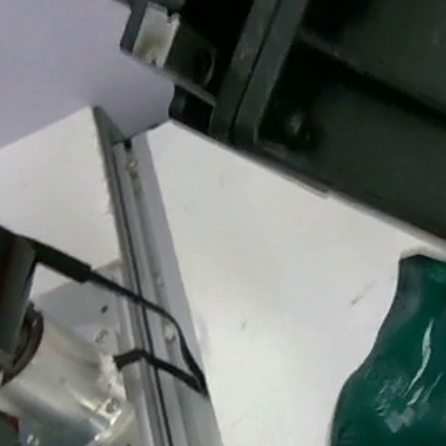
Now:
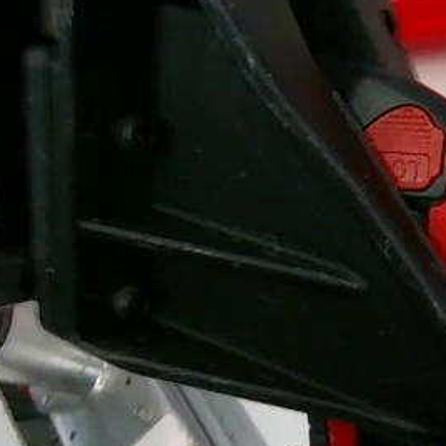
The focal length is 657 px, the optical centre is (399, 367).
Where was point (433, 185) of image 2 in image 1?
moved
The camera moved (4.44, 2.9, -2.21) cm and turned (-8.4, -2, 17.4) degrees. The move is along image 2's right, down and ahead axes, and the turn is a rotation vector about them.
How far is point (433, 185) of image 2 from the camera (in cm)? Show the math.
Same point in image 1: it moved, so can't triangulate
Depth ~ 10.9 cm
